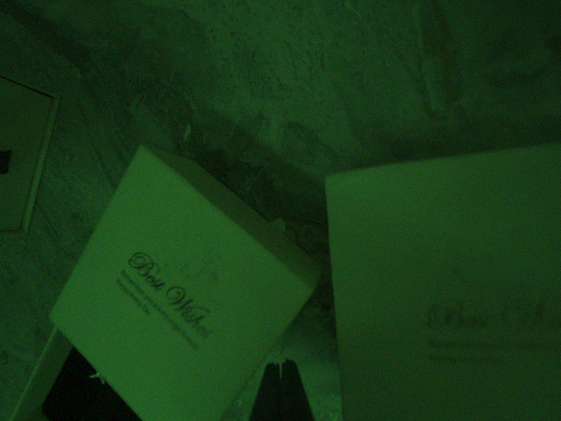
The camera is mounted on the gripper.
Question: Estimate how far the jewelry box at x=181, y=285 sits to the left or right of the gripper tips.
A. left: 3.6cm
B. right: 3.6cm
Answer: A

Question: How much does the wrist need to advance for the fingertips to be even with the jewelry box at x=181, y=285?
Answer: 1.5cm

